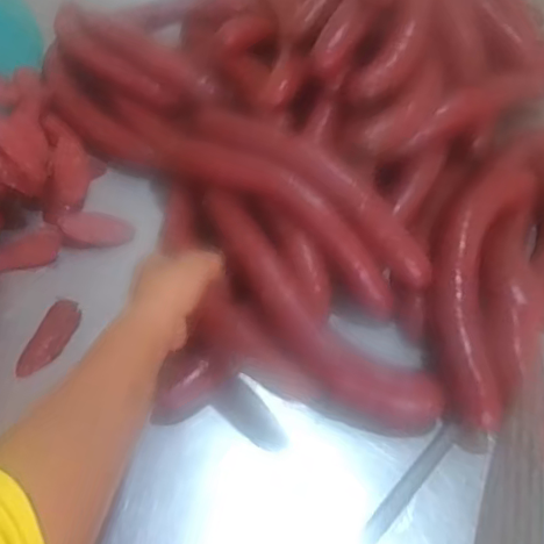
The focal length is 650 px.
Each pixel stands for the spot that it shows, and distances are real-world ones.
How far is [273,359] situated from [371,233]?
0.141 meters

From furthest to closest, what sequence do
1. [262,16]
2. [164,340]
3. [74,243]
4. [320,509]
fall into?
[262,16], [74,243], [320,509], [164,340]

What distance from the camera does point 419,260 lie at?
605 mm

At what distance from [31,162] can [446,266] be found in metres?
0.428

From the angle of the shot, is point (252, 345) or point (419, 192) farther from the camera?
point (419, 192)

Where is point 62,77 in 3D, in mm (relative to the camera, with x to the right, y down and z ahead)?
(-266, -248, 774)

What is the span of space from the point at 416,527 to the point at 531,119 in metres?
0.600

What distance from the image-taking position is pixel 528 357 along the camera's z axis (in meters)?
0.575

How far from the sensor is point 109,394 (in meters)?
0.409

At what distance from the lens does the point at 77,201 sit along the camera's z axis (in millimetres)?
675

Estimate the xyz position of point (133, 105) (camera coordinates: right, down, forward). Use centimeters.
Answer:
(-16.9, -20.3, 75.2)

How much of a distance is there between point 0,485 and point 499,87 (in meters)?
0.662

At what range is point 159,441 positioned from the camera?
53.9 cm

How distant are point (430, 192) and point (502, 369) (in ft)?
0.653

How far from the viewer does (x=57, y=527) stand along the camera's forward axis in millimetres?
348

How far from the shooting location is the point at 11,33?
928mm

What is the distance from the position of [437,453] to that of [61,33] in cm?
66.5

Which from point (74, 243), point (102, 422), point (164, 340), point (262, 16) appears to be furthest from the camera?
point (262, 16)

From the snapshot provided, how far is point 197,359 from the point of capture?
1.802 ft

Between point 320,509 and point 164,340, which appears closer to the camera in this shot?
point 164,340

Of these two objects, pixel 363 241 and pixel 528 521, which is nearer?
pixel 528 521

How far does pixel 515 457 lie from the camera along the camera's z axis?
1.143 ft

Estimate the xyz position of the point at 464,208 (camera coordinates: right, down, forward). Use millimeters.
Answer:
(185, -67, 659)
